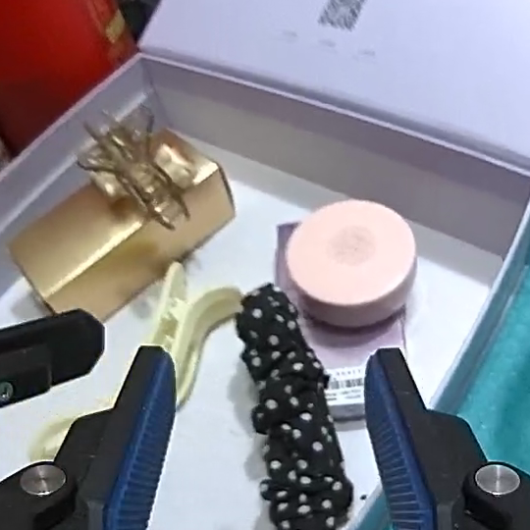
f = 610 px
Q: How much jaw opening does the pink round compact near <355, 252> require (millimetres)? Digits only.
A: 49
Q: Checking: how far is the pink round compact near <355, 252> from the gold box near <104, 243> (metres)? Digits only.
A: 0.11
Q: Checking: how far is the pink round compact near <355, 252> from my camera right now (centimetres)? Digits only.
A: 23
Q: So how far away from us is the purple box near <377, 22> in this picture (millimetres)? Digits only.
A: 256
